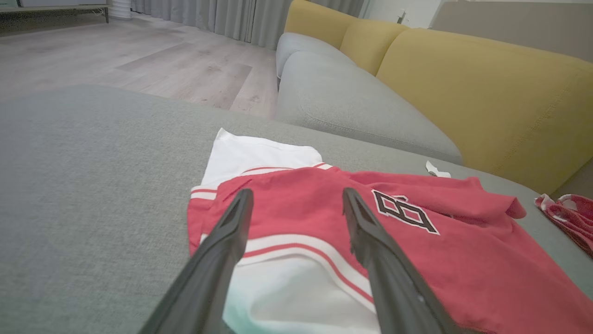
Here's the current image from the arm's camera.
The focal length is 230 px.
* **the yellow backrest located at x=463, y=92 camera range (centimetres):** 79
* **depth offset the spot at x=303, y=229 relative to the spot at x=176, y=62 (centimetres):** -150
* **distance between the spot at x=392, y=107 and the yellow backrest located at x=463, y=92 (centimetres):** 30
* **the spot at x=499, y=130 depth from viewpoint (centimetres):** 64
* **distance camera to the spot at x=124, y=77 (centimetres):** 123
